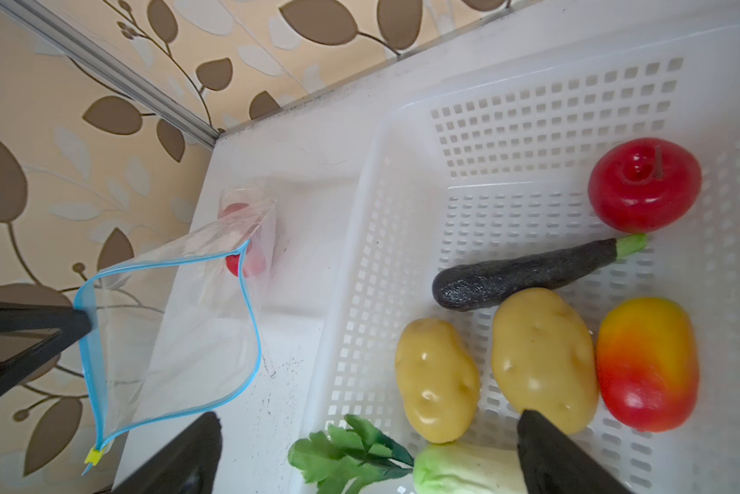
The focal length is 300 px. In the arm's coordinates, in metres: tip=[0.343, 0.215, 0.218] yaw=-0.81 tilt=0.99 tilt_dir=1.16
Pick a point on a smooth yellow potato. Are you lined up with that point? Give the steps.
Smooth yellow potato: pixel (544, 359)
Going straight down, the gripper lands at: (488, 407)
Offset right in the picture: about 0.050 m
Offset up in the picture: about 0.030 m
Picture right, in the arm's axes = (cos(yaw), sin(yaw)) = (cos(-0.81), sin(-0.81)) = (0.689, -0.724)
Picture up, in the arm's axes = (-sin(yaw), cos(yaw)) = (0.724, 0.689)
Move = offset right * picture right + offset up * picture up = 0.050 * (0.689, -0.724) + 0.030 * (0.724, 0.689) = (0.056, -0.016) m
Goal = tip + move = (0.343, 0.215) + (0.056, -0.016) = (0.399, 0.199) m
Distance to move = sqrt(0.056^2 + (-0.016)^2) = 0.058 m
Lined up (within 0.02 m)? 0.058 >= 0.02, so no
